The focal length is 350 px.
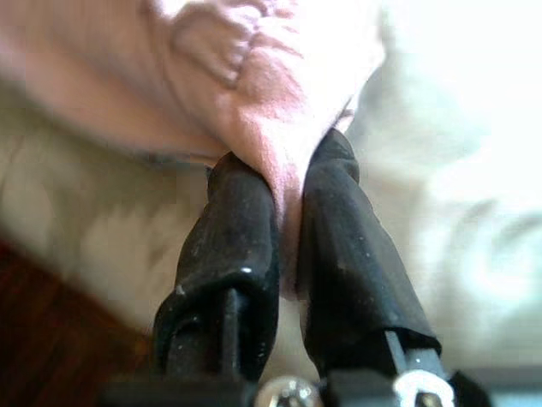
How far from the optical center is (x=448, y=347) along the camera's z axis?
114 mm

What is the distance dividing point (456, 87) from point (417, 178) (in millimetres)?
44

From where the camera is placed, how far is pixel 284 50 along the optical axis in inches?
2.98

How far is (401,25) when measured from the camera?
0.132 m

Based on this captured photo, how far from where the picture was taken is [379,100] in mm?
120

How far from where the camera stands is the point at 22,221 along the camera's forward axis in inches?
6.25

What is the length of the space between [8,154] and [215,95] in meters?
0.117

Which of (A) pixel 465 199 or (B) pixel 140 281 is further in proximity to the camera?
(B) pixel 140 281

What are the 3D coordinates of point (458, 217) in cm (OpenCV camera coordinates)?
(6.5, 0.5, 11.7)

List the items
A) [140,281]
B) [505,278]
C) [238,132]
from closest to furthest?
[238,132], [505,278], [140,281]

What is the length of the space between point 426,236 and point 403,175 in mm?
22

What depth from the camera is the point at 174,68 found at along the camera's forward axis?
3.21 inches

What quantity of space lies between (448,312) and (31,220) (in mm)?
177

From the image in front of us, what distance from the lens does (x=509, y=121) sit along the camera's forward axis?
0.128m

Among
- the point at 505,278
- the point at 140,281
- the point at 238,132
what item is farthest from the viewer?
the point at 140,281

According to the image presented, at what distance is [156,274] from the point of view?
137 mm

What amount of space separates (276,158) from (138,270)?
0.099 metres

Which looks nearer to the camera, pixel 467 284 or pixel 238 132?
pixel 238 132

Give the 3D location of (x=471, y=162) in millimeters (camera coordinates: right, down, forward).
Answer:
(72, -15, 122)

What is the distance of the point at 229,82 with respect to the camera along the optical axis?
7.4 cm

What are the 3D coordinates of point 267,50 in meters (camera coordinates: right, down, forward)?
(-0.001, -0.033, 0.074)

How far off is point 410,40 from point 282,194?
105 mm
